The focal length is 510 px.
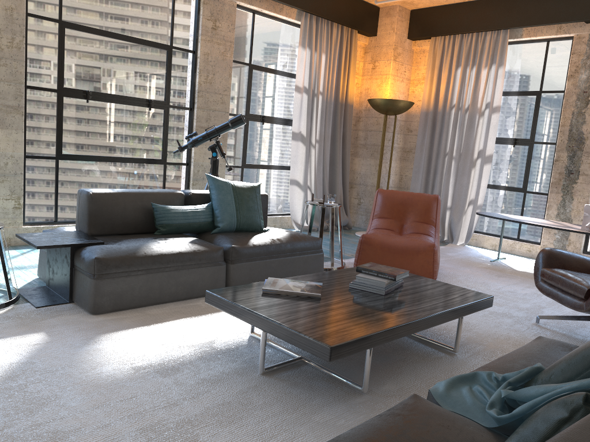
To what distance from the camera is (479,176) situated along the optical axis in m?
6.66

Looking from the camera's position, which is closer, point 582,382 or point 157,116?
point 582,382

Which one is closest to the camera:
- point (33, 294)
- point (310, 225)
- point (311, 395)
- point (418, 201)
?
point (311, 395)

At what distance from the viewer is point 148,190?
392cm

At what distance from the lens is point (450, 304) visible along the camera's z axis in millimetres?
2851

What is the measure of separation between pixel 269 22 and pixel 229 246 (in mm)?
3711

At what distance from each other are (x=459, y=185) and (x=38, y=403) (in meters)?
5.83

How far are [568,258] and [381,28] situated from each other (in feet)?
15.8

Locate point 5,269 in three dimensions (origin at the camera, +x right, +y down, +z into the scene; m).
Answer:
(-1.75, 0.29, 3.10)

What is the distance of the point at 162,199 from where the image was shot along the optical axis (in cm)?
393

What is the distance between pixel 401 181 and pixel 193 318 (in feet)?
17.3

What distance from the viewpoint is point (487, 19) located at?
6526 millimetres

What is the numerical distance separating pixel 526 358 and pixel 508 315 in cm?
197

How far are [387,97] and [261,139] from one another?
202 cm

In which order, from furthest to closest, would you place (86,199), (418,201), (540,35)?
1. (540,35)
2. (418,201)
3. (86,199)

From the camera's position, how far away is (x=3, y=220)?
15.0 feet

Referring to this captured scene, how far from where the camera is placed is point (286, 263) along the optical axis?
4126mm

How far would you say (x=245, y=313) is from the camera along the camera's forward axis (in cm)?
247

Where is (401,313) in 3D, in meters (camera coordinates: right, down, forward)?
(0.54, 0.47, 2.60)

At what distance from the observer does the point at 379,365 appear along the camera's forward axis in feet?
8.86

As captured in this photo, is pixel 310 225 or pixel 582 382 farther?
pixel 310 225

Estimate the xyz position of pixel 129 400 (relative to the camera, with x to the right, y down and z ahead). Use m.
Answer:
(-0.69, 0.75, 2.13)

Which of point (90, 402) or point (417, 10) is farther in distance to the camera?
point (417, 10)
